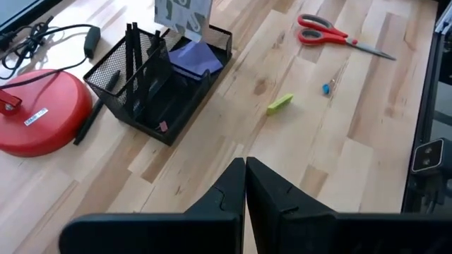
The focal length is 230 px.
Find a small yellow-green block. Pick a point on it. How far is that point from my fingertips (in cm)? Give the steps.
Where the fingertips would meet: at (248, 168), depth ≈ 11.0 cm
Small yellow-green block: at (284, 99), depth ≈ 36.2 cm
Forward = object depth - fingertip depth = 36.2 - 11.0 = 25.2 cm
Right of the fingertips ≈ 8.1 cm
Down from the fingertips ≈ -6.5 cm
Straight-line distance = √(forward² + right² + down²) = √(25.2² + 8.1² + (-6.5)²) = 27.3 cm
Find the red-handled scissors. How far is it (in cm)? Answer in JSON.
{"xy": [320, 34], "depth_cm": 44.4}
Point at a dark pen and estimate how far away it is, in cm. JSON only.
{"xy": [83, 130], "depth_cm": 34.7}
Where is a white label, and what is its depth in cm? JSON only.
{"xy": [44, 110], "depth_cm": 33.8}
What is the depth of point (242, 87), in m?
0.39
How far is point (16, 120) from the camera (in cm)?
32.9
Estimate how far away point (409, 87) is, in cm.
39.8
